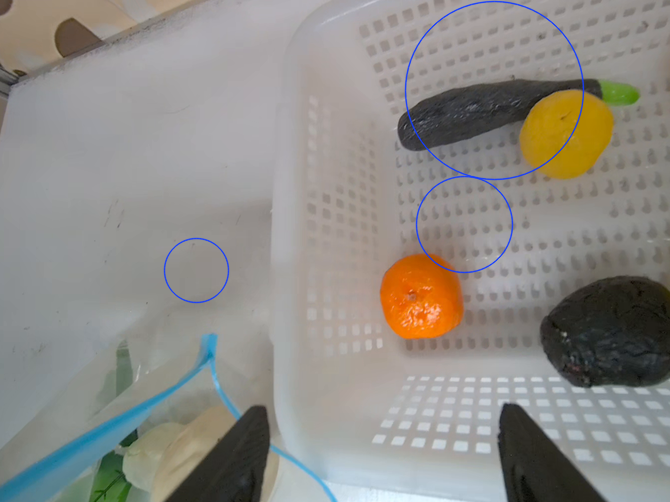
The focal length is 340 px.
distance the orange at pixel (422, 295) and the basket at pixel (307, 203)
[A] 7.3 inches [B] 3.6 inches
[B]
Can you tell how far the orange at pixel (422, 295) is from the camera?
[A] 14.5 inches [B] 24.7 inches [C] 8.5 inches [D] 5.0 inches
[C]
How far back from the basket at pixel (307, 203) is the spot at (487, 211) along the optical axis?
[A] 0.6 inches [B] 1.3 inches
[B]
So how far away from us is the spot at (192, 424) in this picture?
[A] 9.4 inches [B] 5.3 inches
[A]
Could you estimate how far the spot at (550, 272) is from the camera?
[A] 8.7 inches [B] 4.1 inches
[A]
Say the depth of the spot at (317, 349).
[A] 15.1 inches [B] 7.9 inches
[B]
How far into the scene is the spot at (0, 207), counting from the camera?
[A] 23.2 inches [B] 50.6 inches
[A]
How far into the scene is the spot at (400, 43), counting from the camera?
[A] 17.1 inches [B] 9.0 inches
[B]
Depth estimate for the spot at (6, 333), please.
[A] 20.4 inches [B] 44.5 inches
[A]
